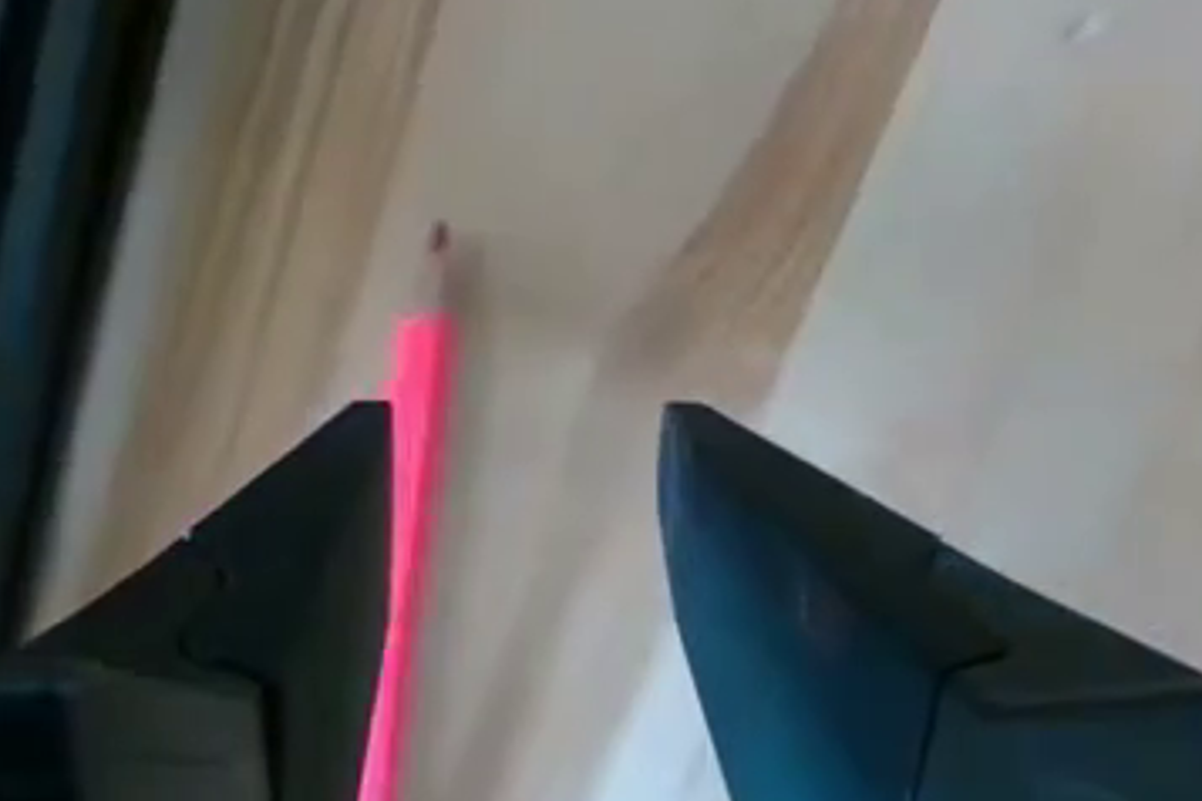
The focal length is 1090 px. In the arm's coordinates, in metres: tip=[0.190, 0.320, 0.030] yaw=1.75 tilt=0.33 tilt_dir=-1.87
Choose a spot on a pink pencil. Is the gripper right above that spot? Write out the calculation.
Pink pencil: pixel (419, 392)
Spot straight below the gripper: (606, 359)
Offset right in the image ≈ -0.025 m
Offset up in the image ≈ -0.006 m
Image right, in the arm's axes = (cos(yaw), sin(yaw)) = (cos(1.75), sin(1.75)) = (-0.178, 0.984)
Image up, in the arm's axes = (-sin(yaw), cos(yaw)) = (-0.984, -0.178)
Move = offset right * image right + offset up * image up = -0.025 * (-0.178, 0.984) + (-0.006) * (-0.984, -0.178) = (0.010, -0.024) m
Goal = tip + move = (0.190, 0.320) + (0.010, -0.024) = (0.200, 0.296) m
Length of the move = sqrt(0.010^2 + (-0.024)^2) = 0.026 m
Lined up (within 0.02 m)? 0.026 >= 0.02, so no
